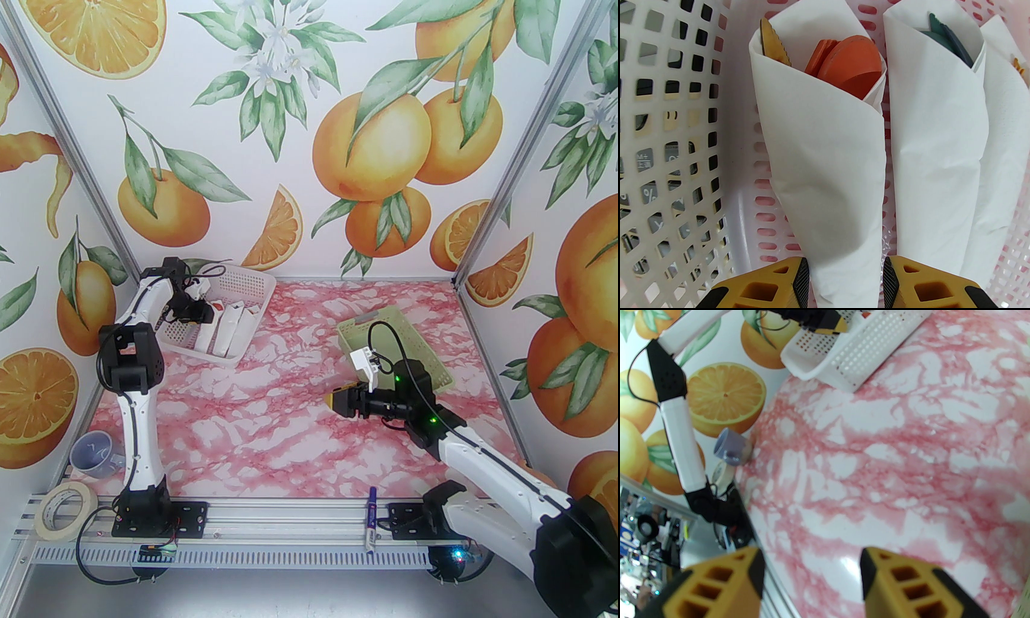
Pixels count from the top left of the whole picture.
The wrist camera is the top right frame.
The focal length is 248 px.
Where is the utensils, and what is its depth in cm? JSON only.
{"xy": [855, 67], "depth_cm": 8.5}
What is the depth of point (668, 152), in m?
0.067
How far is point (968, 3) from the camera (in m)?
0.128
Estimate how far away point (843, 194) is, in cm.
8.4
